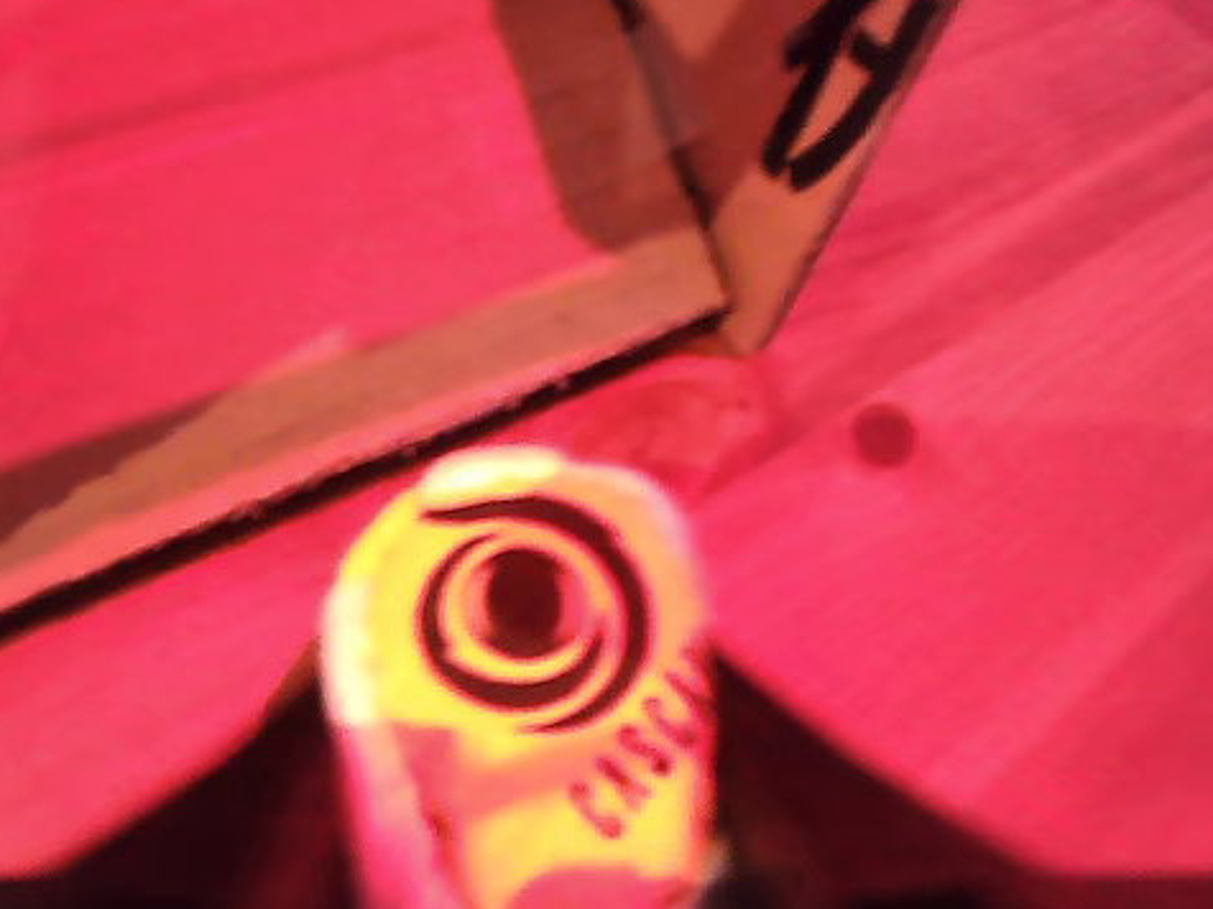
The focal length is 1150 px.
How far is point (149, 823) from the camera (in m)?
0.09
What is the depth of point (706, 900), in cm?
9.3
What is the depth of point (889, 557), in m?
0.17
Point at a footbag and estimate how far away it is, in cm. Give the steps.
Location: (522, 726)
Edges: (334, 735), (714, 716)
Size in the image = sqrt((714 - 334)^2 + (735 - 716)^2) = 380 px
Real size: about 3.2 cm
Depth = focal length * real size / size in the image = 1150 * 3.2 / 380 = 9.7 cm
